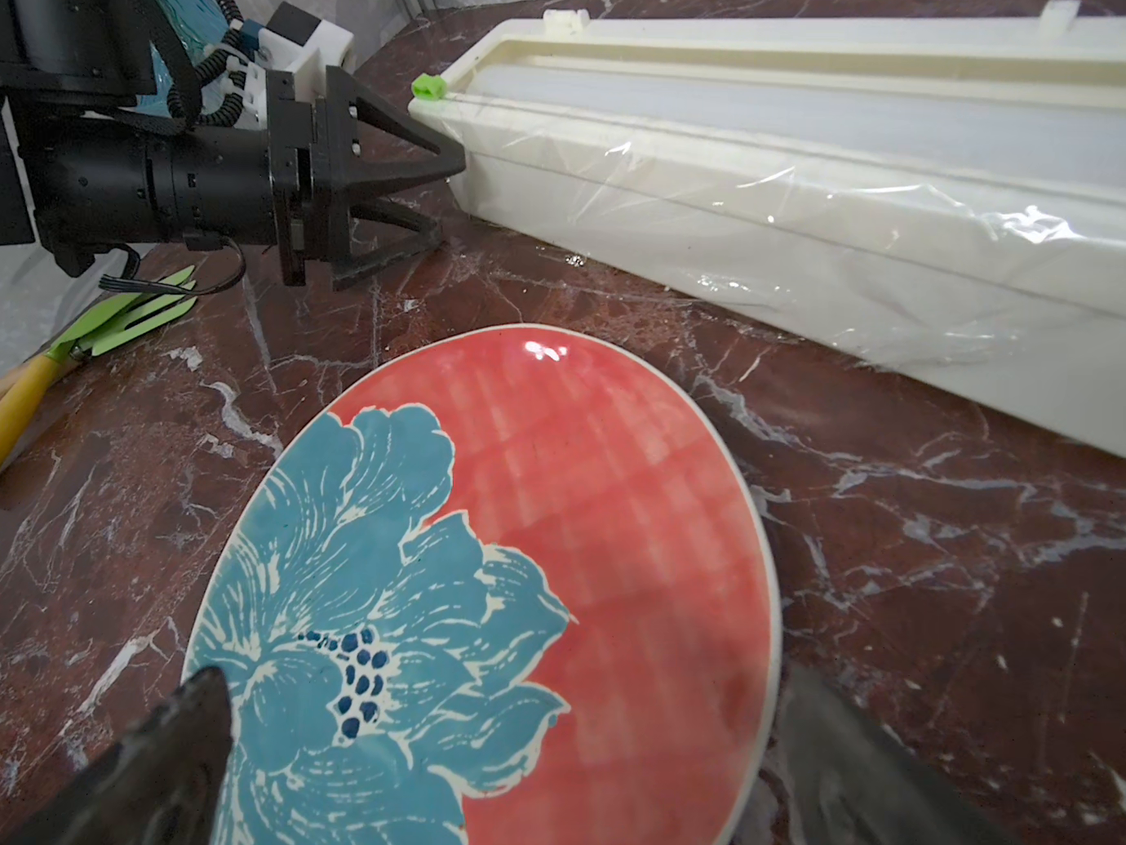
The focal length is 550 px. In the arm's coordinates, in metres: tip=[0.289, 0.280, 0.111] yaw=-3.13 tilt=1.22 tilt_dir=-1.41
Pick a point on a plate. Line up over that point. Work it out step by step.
Plate: pixel (489, 629)
Spot straight below the gripper: (618, 772)
Gap right in the picture ≈ -0.043 m
Gap up in the picture ≈ 0.042 m
Picture right, in the arm's axes = (cos(yaw), sin(yaw)) = (cos(-3.13), sin(-3.13)) = (-1.000, -0.012)
Picture up, in the arm's axes = (-sin(yaw), cos(yaw)) = (0.012, -1.000)
Move = gap right × picture right + gap up × picture up = -0.043 × (-1.000, -0.012) + 0.042 × (0.012, -1.000) = (0.044, -0.041) m
Goal = tip + move = (0.289, 0.280) + (0.044, -0.041) = (0.333, 0.239) m
Length of the move = √(0.044² + (-0.041)²) = 0.060 m
Lined up before moving (within 0.02 m)? 0.060 ≥ 0.02, so no
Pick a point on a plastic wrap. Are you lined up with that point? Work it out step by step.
Plastic wrap: pixel (1038, 242)
Spot straight below the gripper: (618, 772)
Gap right in the picture ≈ 0.133 m
Gap up in the picture ≈ 0.091 m
Picture right, in the arm's axes = (cos(yaw), sin(yaw)) = (cos(-3.13), sin(-3.13)) = (-1.000, -0.012)
Picture up, in the arm's axes = (-sin(yaw), cos(yaw)) = (0.012, -1.000)
Move = gap right × picture right + gap up × picture up = 0.133 × (-1.000, -0.012) + 0.091 × (0.012, -1.000) = (-0.132, -0.093) m
Goal = tip + move = (0.289, 0.280) + (-0.132, -0.093) = (0.157, 0.187) m
Length of the move = √((-0.132)² + (-0.093)²) = 0.161 m
Lined up (within 0.02 m)? 0.161 ≥ 0.02, so no
